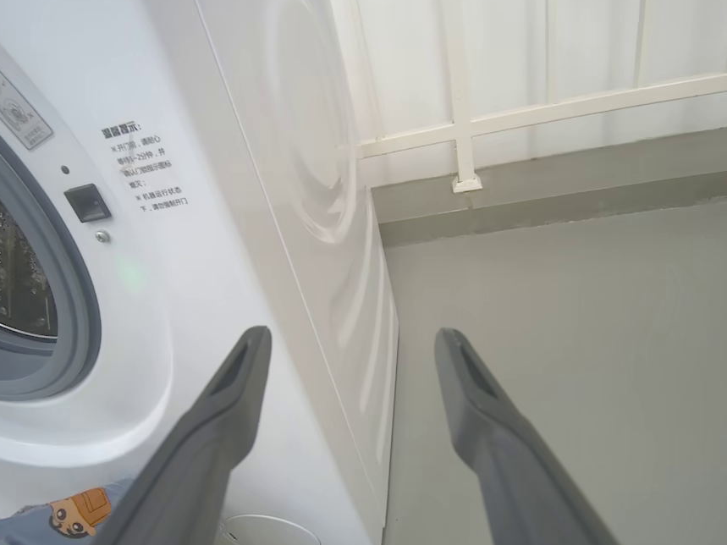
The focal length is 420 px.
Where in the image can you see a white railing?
(567, 108)

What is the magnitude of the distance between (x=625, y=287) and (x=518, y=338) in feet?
0.728

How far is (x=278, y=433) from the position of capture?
312 mm

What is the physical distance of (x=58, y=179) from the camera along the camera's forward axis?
9.03 inches

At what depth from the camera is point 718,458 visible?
1.546 feet

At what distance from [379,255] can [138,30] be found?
19.37 inches

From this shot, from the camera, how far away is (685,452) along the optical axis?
0.485m

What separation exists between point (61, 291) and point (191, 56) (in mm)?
193

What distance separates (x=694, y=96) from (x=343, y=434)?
1.023m

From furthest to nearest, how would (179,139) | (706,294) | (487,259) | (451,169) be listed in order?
(451,169) → (487,259) → (706,294) → (179,139)

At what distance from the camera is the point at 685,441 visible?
49.4 centimetres

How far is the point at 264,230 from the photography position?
0.807 ft

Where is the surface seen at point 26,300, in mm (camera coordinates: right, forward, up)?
(-388, 451, -32)

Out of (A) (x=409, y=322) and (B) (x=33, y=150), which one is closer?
(B) (x=33, y=150)

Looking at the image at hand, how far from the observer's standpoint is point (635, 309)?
0.689 m

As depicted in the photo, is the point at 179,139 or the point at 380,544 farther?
the point at 380,544

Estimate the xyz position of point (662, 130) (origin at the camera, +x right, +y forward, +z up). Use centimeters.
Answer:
(71.4, 102.8, 34.0)

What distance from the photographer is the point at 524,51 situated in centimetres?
90.8
